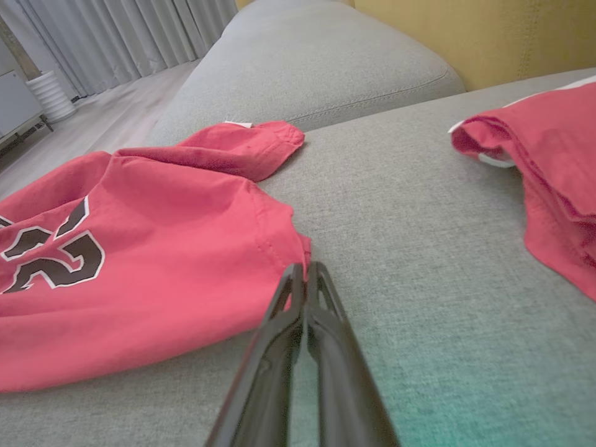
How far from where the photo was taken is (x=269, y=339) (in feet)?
0.24

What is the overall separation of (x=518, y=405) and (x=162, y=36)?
149.08 inches

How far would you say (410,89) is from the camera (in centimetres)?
45.4

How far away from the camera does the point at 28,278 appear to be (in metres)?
0.20

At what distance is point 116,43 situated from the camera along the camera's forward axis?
307.7 centimetres

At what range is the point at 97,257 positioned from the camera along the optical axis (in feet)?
0.65

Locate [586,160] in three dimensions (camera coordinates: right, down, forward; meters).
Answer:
(0.122, -0.027, 0.126)

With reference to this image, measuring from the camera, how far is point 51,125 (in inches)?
106.42

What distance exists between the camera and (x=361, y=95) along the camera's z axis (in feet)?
1.50

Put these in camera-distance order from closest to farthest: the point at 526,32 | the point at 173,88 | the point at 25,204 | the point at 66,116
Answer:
the point at 25,204 → the point at 526,32 → the point at 173,88 → the point at 66,116

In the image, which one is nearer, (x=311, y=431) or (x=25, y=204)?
(x=311, y=431)

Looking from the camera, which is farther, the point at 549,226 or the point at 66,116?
the point at 66,116

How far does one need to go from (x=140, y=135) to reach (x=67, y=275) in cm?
181.5

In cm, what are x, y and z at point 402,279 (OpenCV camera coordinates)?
(4.9, 2.6, 14.1)

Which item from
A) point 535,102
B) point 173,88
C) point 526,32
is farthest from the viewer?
point 173,88

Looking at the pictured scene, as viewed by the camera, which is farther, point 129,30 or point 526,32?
point 129,30

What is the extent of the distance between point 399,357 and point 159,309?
0.11 metres

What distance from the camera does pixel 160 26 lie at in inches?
119.28

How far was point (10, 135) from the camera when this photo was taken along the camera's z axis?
2104 mm

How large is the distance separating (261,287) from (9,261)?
204 mm

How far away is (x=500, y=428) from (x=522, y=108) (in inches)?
6.05

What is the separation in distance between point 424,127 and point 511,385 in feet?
0.69

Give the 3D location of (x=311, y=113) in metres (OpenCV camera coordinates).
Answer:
(0.020, -0.161, 0.464)
